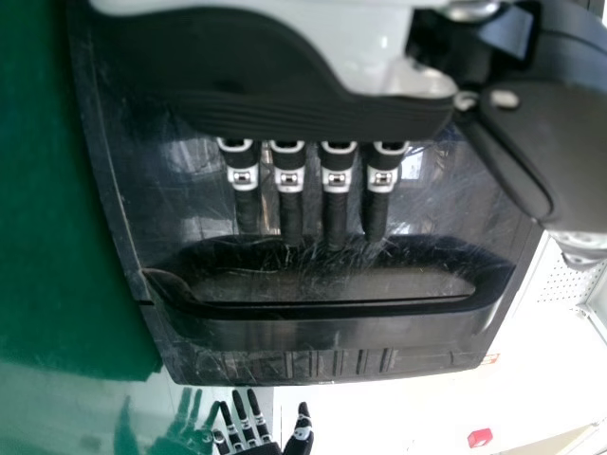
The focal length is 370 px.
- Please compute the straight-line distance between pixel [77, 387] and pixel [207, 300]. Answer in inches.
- 3.1in
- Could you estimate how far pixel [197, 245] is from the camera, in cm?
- 16.5cm
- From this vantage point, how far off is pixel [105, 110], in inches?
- 5.1in
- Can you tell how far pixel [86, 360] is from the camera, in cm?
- 14.9cm
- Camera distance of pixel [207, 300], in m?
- 0.180m
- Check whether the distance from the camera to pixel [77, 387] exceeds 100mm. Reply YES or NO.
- YES
